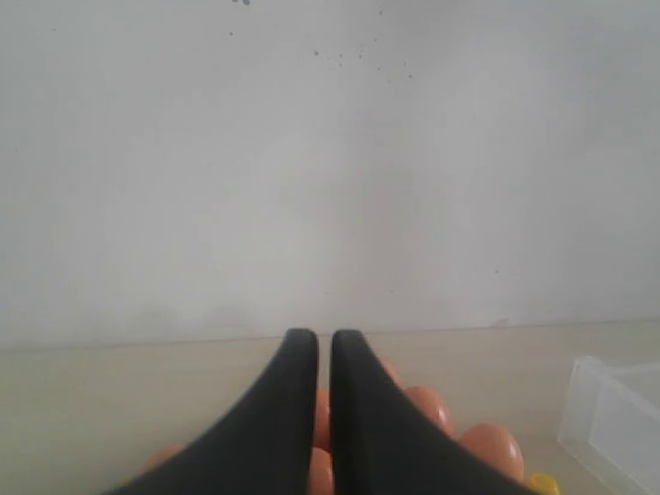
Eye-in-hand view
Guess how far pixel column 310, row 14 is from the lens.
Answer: 50.3 cm
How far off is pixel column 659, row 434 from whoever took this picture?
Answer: 38.9 cm
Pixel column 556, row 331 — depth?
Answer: 65.9 cm
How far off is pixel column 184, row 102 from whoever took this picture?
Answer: 50.9 cm
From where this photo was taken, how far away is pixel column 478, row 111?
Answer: 56.2 cm
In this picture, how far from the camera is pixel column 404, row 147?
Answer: 56.2 cm
